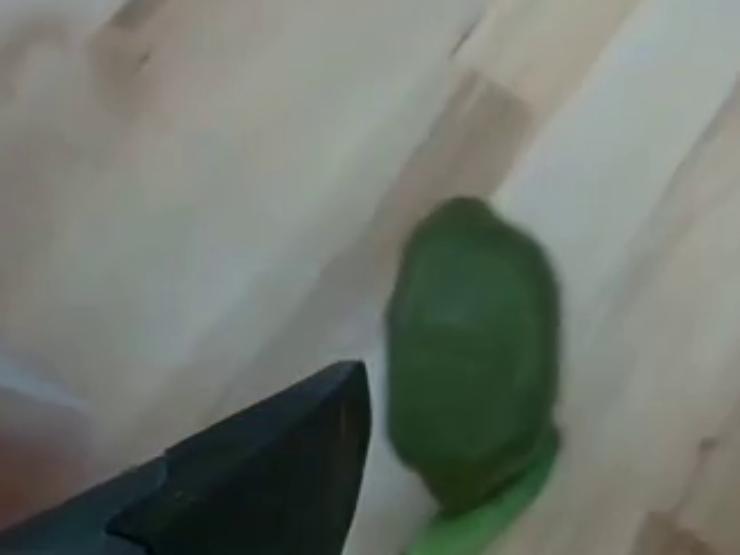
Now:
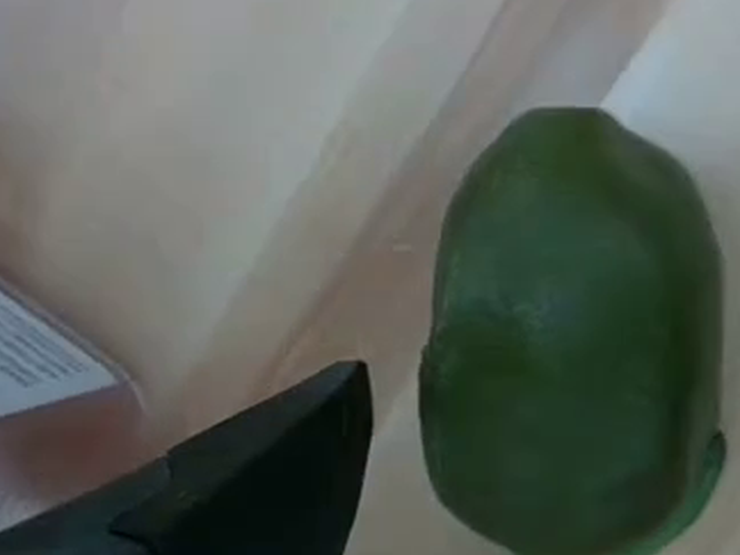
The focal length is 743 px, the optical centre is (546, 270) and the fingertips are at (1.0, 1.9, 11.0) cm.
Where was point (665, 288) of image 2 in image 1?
[534, 308]
